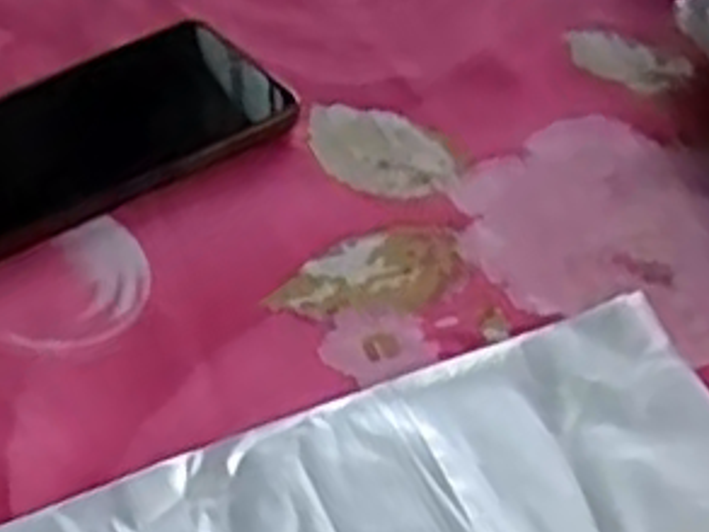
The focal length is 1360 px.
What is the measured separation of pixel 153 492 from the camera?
1.294 feet

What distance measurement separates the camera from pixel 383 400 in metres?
0.42

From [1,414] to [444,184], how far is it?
0.19 meters

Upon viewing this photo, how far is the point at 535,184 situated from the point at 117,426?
18.3 cm

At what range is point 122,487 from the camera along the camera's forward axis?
39.5 centimetres

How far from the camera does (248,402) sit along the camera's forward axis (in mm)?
431

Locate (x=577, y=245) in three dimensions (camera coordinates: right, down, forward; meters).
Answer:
(0.075, -0.007, 0.489)

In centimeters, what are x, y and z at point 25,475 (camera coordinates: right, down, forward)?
(-9.9, 6.3, 40.0)

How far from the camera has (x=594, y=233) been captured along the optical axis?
49.3 cm

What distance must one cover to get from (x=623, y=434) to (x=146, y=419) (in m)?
0.14

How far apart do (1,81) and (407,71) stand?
0.16 m

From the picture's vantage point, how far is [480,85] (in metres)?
0.55

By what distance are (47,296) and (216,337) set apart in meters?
0.06

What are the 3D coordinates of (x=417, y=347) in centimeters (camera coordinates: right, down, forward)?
(2.0, 2.6, 45.0)

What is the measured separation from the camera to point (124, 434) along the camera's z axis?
418mm

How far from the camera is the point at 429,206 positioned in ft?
1.64

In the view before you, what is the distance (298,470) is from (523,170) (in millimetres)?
168

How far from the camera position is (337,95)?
0.54 m
